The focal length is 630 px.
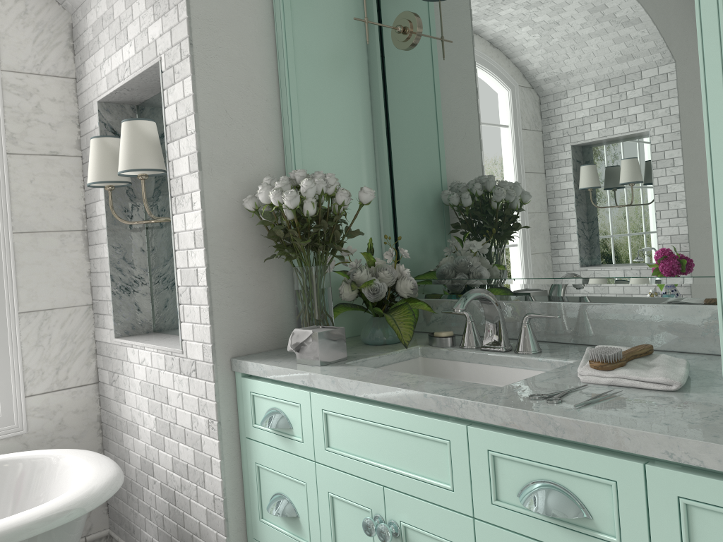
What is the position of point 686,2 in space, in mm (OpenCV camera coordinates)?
(879, -655, 1692)

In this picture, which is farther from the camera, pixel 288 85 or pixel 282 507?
pixel 288 85

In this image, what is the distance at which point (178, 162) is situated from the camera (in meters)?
2.28

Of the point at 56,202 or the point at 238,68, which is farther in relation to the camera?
the point at 56,202

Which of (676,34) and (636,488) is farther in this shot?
(676,34)

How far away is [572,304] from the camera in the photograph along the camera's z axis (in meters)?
1.98

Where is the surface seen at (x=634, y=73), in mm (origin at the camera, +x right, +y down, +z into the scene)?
(788, -496, 1807)

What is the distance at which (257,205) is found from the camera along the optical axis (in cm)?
219

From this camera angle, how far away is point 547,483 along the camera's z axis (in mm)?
1270

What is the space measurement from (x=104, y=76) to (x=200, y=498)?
6.05 ft

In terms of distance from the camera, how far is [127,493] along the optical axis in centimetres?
286

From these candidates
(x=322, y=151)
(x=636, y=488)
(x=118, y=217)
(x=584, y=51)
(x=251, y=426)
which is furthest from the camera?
(x=118, y=217)

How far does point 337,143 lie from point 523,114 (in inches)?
29.9

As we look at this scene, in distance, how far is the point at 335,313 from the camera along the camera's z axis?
2289mm

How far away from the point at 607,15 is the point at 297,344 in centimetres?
137

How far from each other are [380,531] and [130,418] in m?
1.60

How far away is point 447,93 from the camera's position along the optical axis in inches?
91.9

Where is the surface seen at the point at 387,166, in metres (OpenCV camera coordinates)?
(0.11, -0.32, 2.58)

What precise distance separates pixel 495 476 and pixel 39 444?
2.37m

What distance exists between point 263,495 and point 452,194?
1260 millimetres

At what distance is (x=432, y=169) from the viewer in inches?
95.0

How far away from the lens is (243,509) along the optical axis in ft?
7.26

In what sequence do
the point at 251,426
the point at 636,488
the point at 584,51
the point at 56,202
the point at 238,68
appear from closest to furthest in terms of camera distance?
the point at 636,488 → the point at 584,51 → the point at 251,426 → the point at 238,68 → the point at 56,202
